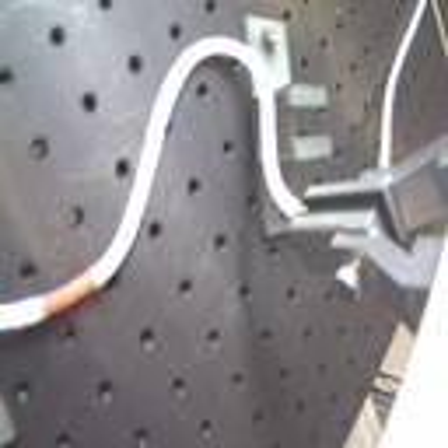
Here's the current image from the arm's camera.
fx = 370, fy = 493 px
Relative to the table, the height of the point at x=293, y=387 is 0 inches.
